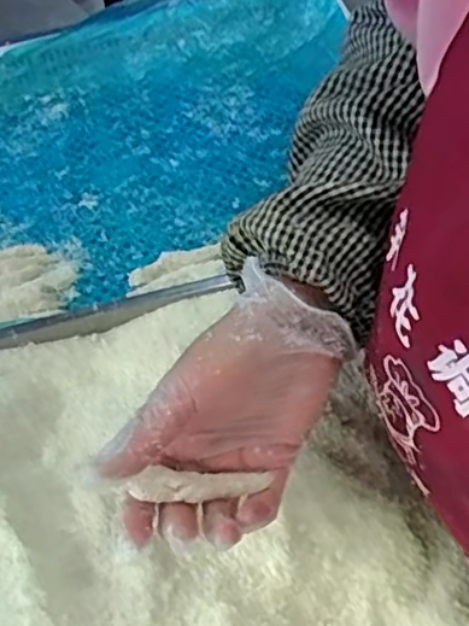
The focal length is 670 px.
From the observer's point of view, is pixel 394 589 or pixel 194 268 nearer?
pixel 394 589

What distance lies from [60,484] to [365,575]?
214 millimetres

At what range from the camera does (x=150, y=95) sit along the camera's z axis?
76.9cm

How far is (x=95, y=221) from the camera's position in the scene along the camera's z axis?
0.664 m

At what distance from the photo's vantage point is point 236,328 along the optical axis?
336 mm

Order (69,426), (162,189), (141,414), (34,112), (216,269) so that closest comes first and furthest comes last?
(141,414) → (69,426) → (216,269) → (162,189) → (34,112)

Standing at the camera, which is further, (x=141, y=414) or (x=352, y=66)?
(x=352, y=66)

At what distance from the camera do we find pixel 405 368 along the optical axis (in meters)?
0.279

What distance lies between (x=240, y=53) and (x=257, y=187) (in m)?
0.201

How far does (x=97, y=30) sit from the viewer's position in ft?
2.520

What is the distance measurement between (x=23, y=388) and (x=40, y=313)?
11.5 cm

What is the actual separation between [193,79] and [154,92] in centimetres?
4.7

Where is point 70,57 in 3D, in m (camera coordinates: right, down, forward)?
(-0.184, -0.284, 0.766)

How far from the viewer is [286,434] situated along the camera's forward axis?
37.2 centimetres

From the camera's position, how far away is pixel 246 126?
73.3 cm

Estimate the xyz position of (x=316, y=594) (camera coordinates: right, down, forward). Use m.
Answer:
(0.052, 0.178, 0.418)

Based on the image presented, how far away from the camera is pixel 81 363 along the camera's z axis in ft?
1.700

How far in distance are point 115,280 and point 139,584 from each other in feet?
0.989

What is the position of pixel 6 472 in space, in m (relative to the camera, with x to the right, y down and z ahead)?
(-0.156, 0.109, 0.449)

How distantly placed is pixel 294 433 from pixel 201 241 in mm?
309

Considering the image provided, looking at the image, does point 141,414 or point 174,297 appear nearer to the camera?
point 141,414

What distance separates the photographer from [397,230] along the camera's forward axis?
29.9 cm

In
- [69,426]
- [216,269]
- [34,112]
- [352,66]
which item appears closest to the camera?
[352,66]
